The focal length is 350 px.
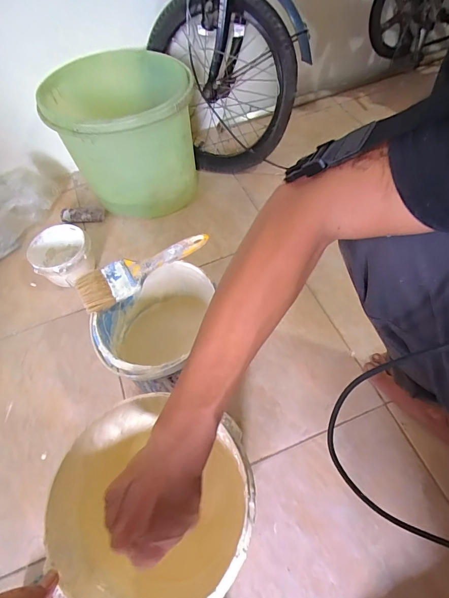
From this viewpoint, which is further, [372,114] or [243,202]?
[372,114]

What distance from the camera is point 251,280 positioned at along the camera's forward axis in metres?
0.288

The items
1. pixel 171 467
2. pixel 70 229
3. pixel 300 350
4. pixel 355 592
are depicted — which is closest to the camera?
pixel 171 467

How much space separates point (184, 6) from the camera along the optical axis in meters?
0.665

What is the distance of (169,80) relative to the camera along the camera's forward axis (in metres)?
0.732

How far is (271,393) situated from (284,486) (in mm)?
134

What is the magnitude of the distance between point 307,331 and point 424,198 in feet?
1.405

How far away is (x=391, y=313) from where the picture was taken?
0.302 metres

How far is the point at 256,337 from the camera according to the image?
29.4 cm

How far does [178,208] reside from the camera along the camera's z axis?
804 mm

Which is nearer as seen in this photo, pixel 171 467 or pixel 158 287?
pixel 171 467

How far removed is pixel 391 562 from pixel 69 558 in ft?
1.279

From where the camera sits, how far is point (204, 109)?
770mm

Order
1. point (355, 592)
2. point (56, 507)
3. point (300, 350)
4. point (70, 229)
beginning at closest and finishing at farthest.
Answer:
point (56, 507) → point (355, 592) → point (300, 350) → point (70, 229)

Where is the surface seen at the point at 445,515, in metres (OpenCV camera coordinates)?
(0.294, 0.288, 0.467)

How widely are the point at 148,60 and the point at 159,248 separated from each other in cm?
38.0

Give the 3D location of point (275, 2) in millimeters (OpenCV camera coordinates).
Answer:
(90, -526, 621)

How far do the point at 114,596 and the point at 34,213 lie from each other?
2.413ft

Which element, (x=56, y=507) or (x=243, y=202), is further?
(x=243, y=202)

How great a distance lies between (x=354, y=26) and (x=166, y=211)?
0.658 metres

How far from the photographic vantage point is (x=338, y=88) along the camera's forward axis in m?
0.965

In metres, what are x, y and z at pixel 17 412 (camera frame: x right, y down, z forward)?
(-0.353, 0.194, 0.597)

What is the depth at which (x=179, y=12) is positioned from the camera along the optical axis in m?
0.681
